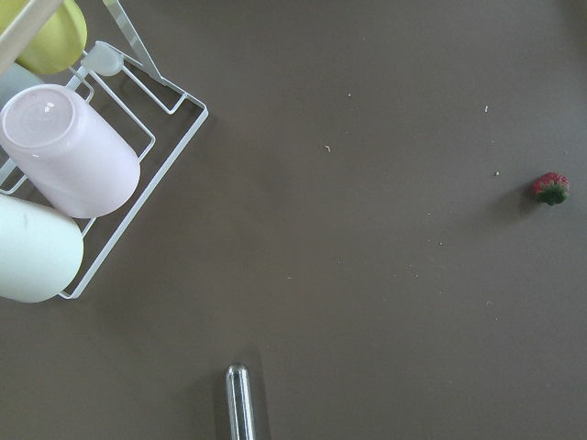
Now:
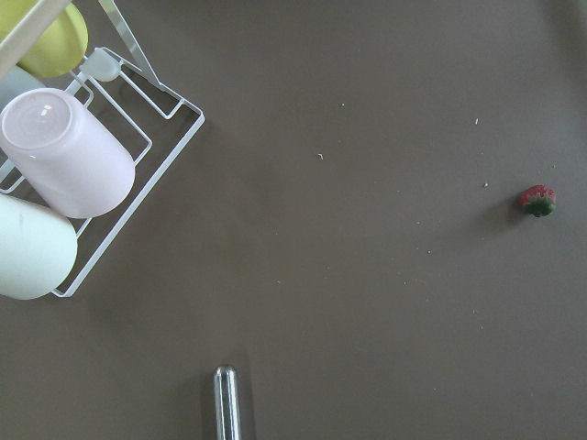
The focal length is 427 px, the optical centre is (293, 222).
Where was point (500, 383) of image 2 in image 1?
[516, 375]
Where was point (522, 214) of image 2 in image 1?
[535, 203]
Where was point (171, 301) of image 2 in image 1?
[179, 299]
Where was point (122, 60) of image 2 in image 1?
[122, 54]
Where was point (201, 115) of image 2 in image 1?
[204, 109]
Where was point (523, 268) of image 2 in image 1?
[537, 257]
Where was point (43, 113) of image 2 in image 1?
[45, 110]
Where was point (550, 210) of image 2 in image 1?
[564, 198]
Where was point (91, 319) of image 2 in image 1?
[99, 320]
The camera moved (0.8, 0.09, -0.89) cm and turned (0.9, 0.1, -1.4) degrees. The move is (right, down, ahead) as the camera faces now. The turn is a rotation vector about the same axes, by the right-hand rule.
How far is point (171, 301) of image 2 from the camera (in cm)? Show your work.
Same point in image 1: (179, 299)
Lens distortion: small
Corrected for the turn = (179, 299) rotated by (-0.9, -0.1, 1.4) degrees = (176, 303)
Parallax in x = 176 - 171 = 5 px, too small to triangulate
Depth by eye ≈ 41.6 cm
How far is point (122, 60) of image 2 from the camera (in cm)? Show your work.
Same point in image 1: (122, 54)
Lens distortion: small
Corrected for the turn = (122, 54) rotated by (-0.9, -0.1, 1.4) degrees = (126, 57)
Parallax in x = 126 - 122 = 4 px, too small to triangulate
Depth by eye ≈ 44.7 cm
